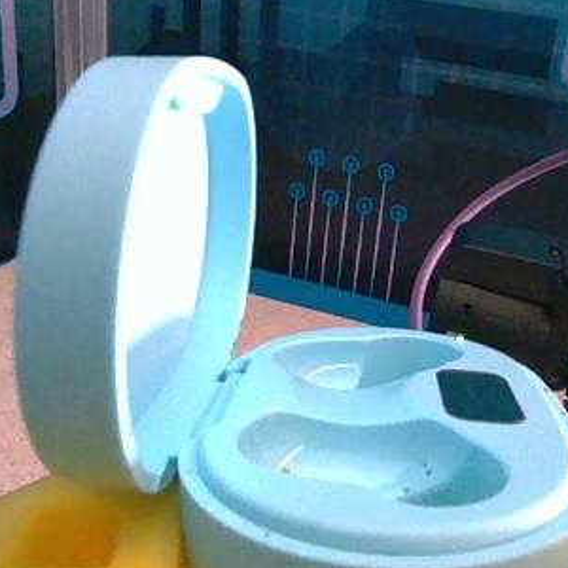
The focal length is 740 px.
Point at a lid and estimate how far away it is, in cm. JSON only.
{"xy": [114, 214], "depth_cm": 5.5}
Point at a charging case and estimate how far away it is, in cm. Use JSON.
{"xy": [421, 428], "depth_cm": 7.2}
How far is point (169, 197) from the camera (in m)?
0.09
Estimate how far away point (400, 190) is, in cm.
71.9
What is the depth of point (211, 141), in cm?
9.3
